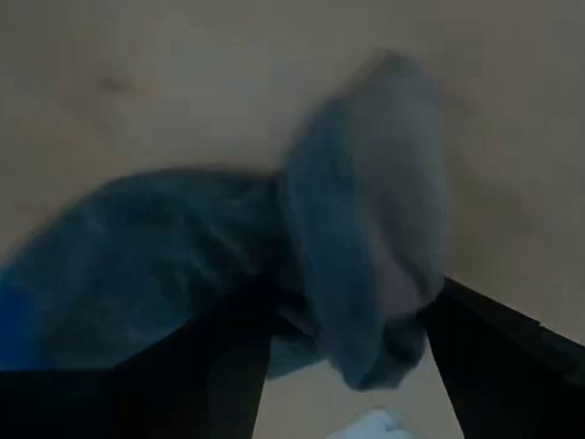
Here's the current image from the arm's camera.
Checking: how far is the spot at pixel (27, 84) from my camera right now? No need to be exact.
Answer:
13 cm or so.
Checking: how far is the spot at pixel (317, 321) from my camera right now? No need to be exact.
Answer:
11 cm or so.
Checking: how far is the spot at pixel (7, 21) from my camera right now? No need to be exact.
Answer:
12 cm or so.
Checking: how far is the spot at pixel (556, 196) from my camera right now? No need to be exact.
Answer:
10 cm or so.
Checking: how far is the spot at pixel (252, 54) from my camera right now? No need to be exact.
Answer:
11 cm or so.
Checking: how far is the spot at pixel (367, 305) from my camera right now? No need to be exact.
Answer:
10 cm or so.
